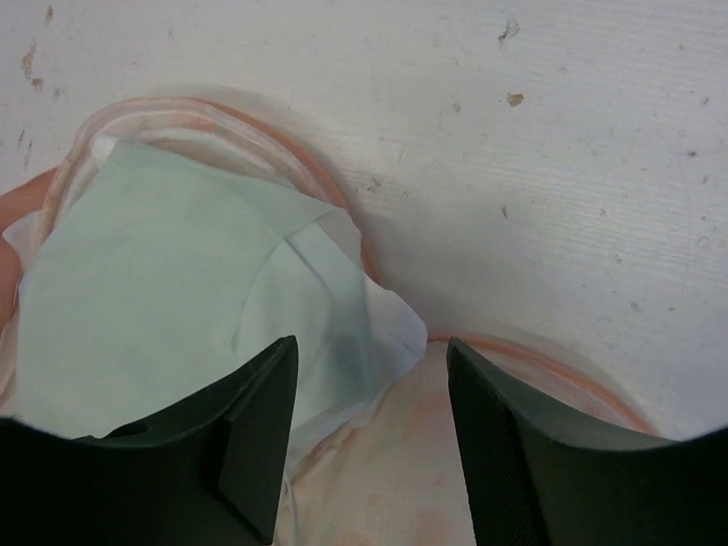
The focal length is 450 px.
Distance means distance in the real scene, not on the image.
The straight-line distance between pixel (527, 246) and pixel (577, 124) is 2.1 inches.
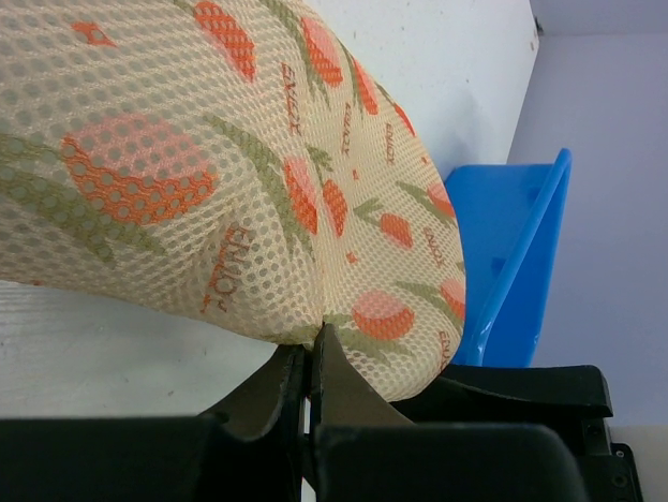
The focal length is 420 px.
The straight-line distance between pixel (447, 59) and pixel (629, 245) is 18.7 inches.
